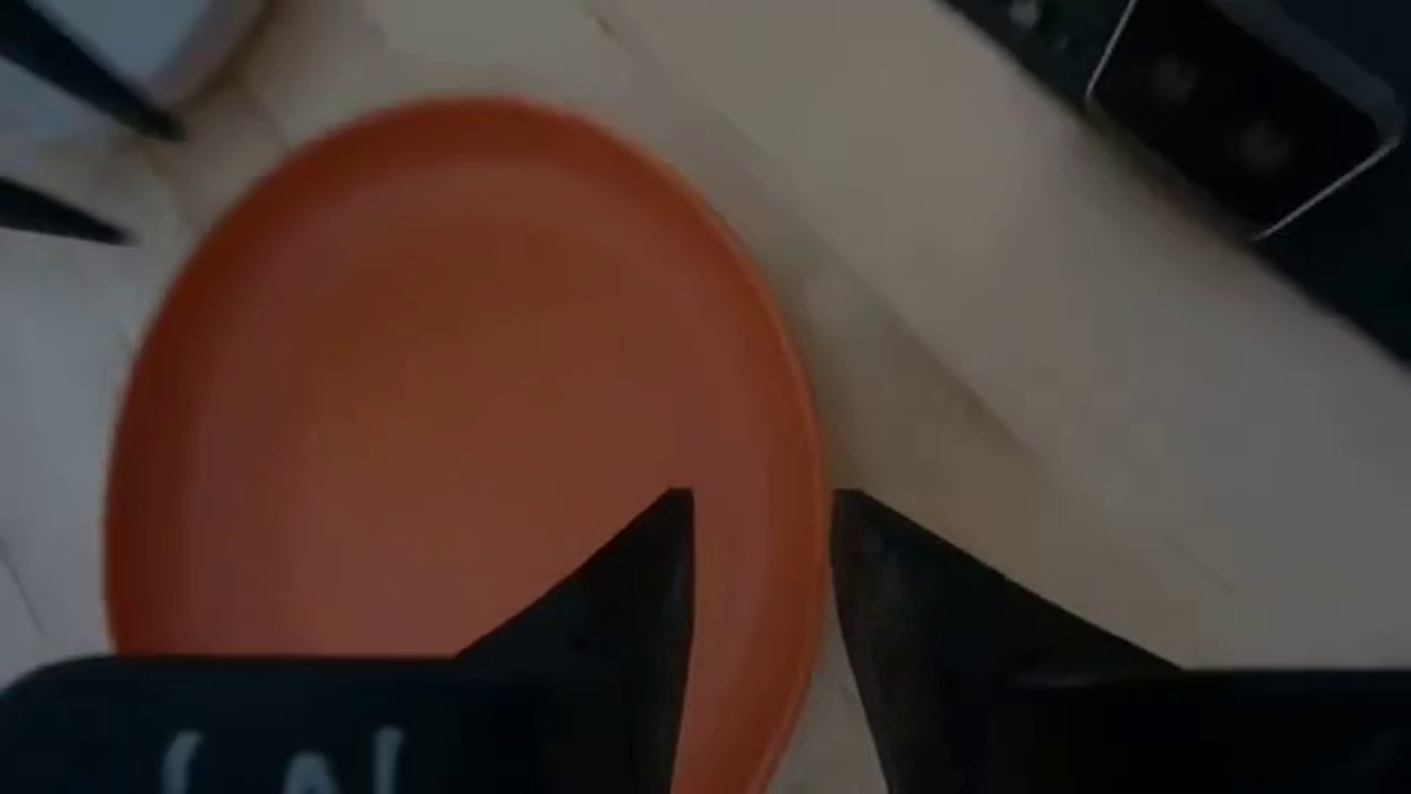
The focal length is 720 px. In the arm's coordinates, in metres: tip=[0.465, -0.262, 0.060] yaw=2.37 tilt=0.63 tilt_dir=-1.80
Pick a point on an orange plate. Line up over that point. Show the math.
Orange plate: pixel (468, 349)
Going straight down, the gripper lands at: (839, 530)
Offset right in the picture ≈ -0.093 m
Offset up in the picture ≈ 0.047 m
Picture right, in the arm's axes = (cos(yaw), sin(yaw)) = (cos(2.37), sin(2.37)) = (-0.717, 0.697)
Picture up, in the arm's axes = (-sin(yaw), cos(yaw)) = (-0.697, -0.717)
Move = offset right × picture right + offset up × picture up = -0.093 × (-0.717, 0.697) + 0.047 × (-0.697, -0.717) = (0.034, -0.099) m
Target = tip + move = (0.465, -0.262) + (0.034, -0.099) = (0.499, -0.361) m
Length of the move = √(0.034² + (-0.099)²) = 0.105 m
Lined up already (within 0.02 m)? 0.105 ≥ 0.02, so no
